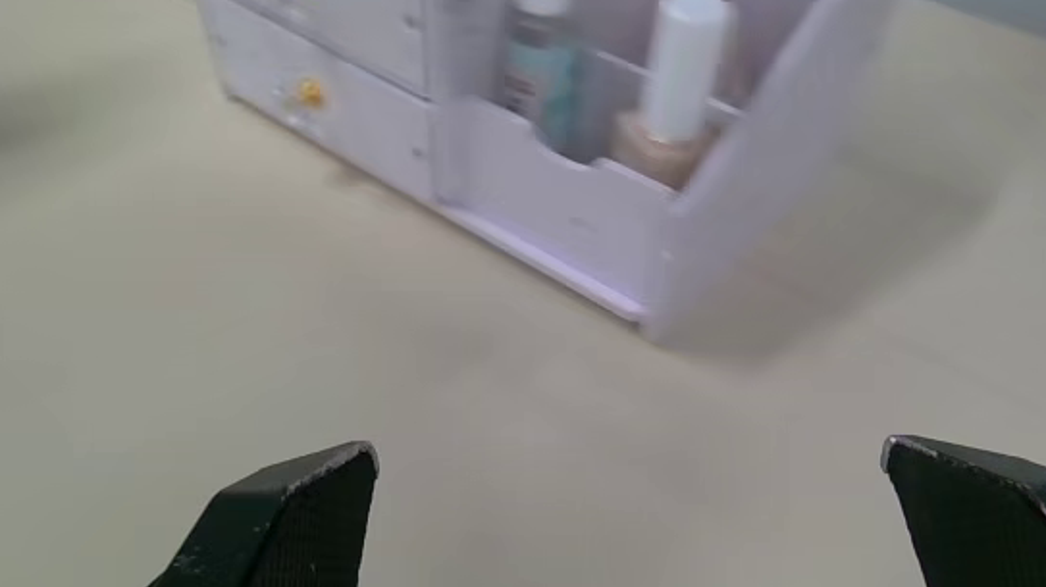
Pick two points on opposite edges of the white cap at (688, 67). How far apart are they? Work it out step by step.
Real size: about 2.2 cm
Edges: (650, 60), (716, 73)
Apparent size = sqrt((716 - 650)^2 + (73 - 60)^2) = 67 px
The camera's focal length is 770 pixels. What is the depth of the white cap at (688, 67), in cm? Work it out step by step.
Distance = focal length * real size / apparent size = 770 * 2.2 / 67 = 25.3 cm
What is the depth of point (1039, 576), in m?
0.070
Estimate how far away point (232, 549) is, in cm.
6.5
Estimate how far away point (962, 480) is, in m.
0.082
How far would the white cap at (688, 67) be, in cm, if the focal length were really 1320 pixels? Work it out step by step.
Distance = focal length * real size / apparent size = 1320 * 2.2 / 67 = 43.3 cm
